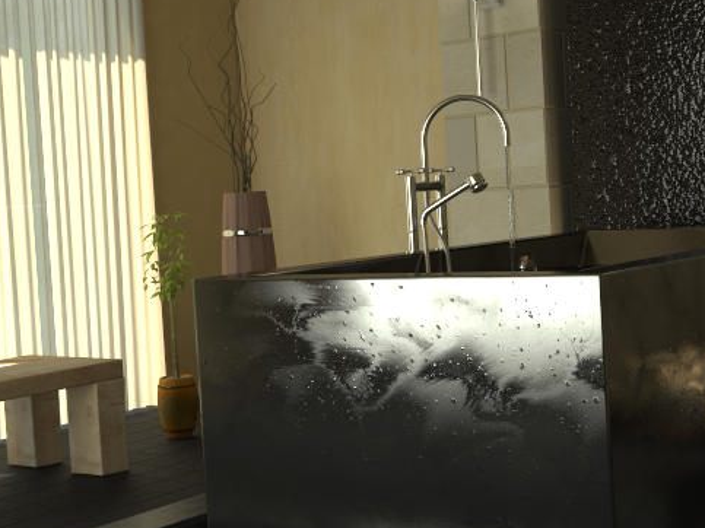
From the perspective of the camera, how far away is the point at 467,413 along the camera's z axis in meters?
2.72

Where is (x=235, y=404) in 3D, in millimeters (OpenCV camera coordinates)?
(-281, 339, 3098)

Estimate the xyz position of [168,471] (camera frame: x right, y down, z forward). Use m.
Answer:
(-0.65, 0.73, 4.52)

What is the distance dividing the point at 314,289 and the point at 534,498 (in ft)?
2.21

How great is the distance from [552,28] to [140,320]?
87.4 inches

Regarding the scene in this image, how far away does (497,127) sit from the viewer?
210 inches

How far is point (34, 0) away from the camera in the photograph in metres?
5.42

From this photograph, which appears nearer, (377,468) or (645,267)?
(645,267)

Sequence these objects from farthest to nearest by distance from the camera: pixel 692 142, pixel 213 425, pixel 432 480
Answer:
1. pixel 692 142
2. pixel 213 425
3. pixel 432 480

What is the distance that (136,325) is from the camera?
19.3 feet

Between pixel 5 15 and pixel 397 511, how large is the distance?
3.28m

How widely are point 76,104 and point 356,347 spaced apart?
312 cm

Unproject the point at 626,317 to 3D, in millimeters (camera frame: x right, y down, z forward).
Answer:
(537, 105, 2613)

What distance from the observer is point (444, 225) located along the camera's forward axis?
13.1 feet

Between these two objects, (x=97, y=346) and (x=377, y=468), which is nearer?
(x=377, y=468)

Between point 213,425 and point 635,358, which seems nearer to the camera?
point 635,358

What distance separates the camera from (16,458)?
4.73 meters

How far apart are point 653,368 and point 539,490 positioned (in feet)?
1.14

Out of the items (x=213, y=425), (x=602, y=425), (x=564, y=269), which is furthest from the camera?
(x=564, y=269)

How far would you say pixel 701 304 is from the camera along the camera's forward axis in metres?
2.92

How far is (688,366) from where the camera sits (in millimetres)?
2859

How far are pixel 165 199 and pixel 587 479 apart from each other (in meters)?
3.85

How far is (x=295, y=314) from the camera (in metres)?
2.97
